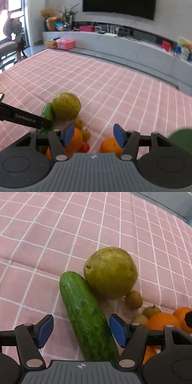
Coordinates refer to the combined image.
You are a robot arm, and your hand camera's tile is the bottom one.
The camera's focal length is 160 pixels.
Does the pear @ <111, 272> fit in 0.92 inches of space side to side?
no
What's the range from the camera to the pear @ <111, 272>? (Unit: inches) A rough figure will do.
about 6 inches
